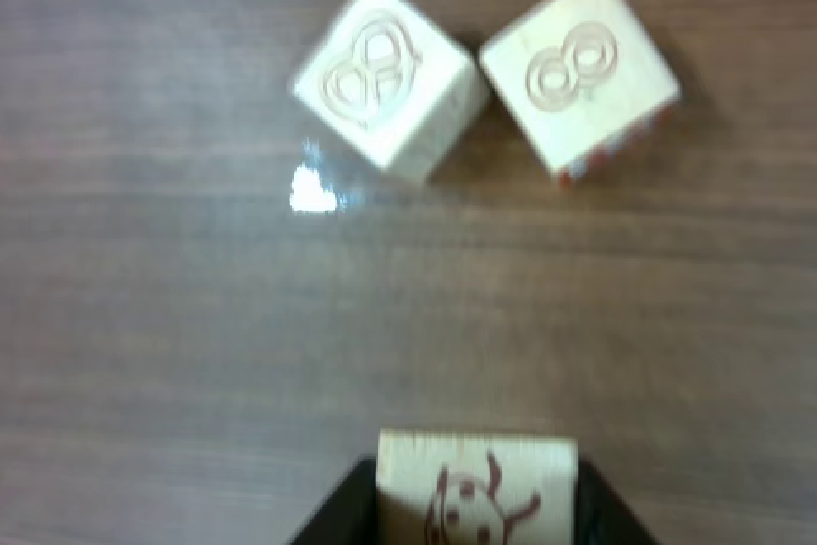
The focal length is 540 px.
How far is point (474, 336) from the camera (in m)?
0.146
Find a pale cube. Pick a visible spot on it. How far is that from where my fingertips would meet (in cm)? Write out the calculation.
Where the fingertips would meet: pixel (477, 484), depth ≈ 9.5 cm
Pale cube: pixel (390, 81), depth ≈ 11.2 cm
Forward = object depth − fingertip depth = 11.2 − 9.5 = 1.7 cm
Right of the fingertips ≈ -1.8 cm
Down from the fingertips ≈ -7.8 cm
Distance = √(forward² + right² + down²) = √(1.7² + (-1.8)² + (-7.8)²) = 8.2 cm
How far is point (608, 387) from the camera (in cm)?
14.0
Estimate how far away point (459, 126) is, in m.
0.132
